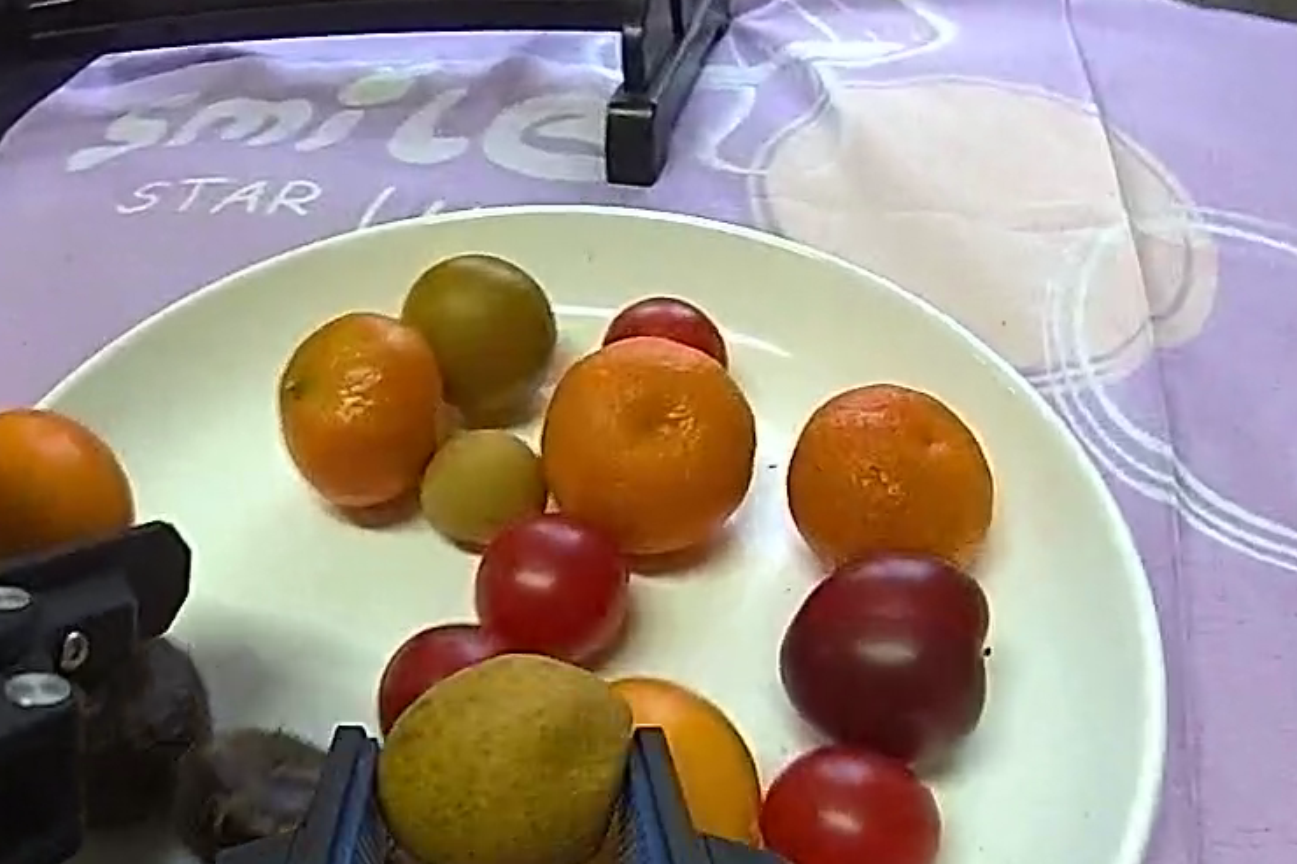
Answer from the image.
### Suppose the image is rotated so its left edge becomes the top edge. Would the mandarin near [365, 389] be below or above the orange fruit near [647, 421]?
above

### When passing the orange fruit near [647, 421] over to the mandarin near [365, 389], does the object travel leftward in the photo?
yes

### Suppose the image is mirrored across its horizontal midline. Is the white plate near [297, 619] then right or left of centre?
left

